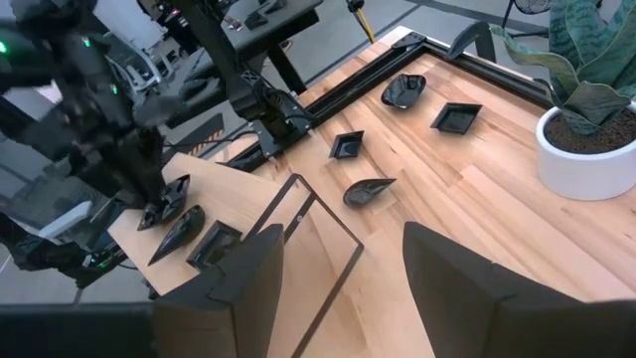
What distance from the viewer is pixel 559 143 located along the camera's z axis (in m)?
0.349

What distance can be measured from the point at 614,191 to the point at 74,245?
1.009m

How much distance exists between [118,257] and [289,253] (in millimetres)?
517

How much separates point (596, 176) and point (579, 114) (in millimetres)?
70

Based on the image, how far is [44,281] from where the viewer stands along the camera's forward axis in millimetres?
2784

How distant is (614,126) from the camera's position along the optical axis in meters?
0.324

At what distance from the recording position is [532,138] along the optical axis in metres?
0.448

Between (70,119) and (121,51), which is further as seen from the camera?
(121,51)

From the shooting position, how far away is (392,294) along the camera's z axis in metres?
0.407

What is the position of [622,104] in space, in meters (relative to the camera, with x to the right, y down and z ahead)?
(0.268, -0.067, 0.279)

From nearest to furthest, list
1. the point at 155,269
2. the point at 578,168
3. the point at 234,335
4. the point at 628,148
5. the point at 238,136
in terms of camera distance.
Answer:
the point at 234,335
the point at 628,148
the point at 578,168
the point at 155,269
the point at 238,136

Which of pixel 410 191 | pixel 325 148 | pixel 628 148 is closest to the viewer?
pixel 628 148

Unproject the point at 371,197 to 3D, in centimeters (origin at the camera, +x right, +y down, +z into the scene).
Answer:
(8.9, 2.5, 51.3)

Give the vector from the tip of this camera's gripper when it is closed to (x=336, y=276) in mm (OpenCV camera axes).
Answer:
(19, 119, 353)

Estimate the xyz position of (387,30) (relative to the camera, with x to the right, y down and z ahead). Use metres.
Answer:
(0.618, -1.304, 2.769)

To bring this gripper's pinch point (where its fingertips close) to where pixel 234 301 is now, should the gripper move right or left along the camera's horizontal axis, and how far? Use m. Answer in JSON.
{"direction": "left", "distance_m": 0.025}

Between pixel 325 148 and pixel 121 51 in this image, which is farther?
pixel 121 51

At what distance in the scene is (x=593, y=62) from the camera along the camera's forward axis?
0.272 meters

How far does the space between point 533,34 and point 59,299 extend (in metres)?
3.706

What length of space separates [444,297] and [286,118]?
26.33 inches

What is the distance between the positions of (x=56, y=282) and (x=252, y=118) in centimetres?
300.3

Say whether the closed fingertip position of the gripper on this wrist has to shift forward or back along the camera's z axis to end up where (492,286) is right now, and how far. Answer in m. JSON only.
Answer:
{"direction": "back", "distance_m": 0.045}

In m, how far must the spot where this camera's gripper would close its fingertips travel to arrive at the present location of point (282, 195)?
0.249

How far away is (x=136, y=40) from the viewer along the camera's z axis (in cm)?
355.7

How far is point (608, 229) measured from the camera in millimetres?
336

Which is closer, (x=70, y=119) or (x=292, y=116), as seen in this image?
(x=70, y=119)

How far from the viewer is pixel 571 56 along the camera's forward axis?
307 mm
